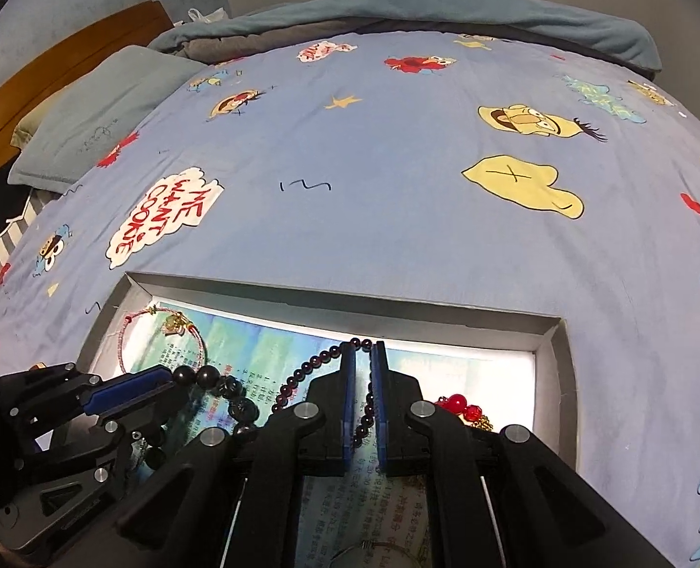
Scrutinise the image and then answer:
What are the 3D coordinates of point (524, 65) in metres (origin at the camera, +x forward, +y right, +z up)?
(0.384, 0.328, 0.415)

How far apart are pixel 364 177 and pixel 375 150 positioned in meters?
0.047

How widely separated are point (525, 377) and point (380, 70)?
50.9 centimetres

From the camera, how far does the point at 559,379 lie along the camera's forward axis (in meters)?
0.098

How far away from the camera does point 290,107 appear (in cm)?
37.8

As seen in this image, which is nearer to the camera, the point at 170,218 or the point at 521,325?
the point at 521,325

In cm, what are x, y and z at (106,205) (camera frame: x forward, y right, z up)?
(33.9, -37.6, 11.8)

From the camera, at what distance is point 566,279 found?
0.479 ft

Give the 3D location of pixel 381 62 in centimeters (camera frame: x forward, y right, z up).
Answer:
(44.9, 5.6, 41.4)

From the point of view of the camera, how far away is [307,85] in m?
0.427

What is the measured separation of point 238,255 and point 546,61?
69.5 cm

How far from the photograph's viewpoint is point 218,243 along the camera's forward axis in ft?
0.758

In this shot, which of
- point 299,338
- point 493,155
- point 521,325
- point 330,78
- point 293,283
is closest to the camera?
point 521,325

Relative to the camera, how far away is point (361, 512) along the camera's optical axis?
0.107m

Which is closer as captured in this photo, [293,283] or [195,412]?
[195,412]

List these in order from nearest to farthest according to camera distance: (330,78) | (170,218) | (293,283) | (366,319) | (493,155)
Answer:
(366,319) < (293,283) < (493,155) < (170,218) < (330,78)

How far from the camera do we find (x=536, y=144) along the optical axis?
0.755 ft

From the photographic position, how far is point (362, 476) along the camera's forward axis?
117 millimetres

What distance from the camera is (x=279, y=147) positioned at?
30.7cm

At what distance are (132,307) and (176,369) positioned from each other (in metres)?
0.108

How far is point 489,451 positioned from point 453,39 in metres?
0.829

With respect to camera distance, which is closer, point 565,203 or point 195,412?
point 195,412

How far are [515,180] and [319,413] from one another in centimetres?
22.1
